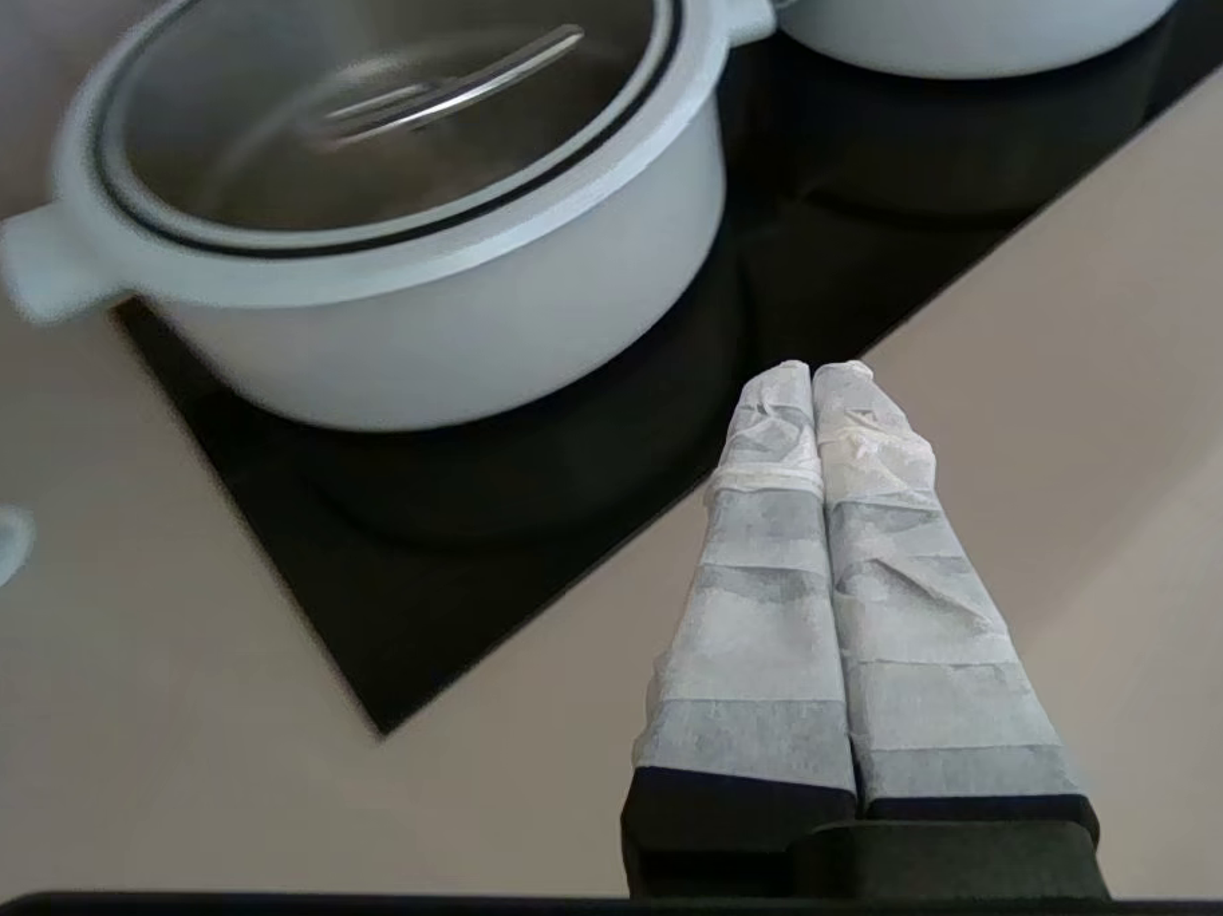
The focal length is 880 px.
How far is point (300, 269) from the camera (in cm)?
34.5
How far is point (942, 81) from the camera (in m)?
0.578
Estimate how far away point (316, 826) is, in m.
0.340
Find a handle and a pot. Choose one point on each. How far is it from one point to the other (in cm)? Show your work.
Handle: pixel (418, 103), depth ≈ 55.2 cm
Pot: pixel (389, 168), depth ≈ 54.5 cm
Gap in the image plane ≈ 4.6 cm
Depth gap = 55.2 - 54.5 = 0.7 cm
Distance = sqrt(gap in the image plane^2 + depth gap^2) = sqrt(4.6^2 + 0.7^2) = 4.7 cm
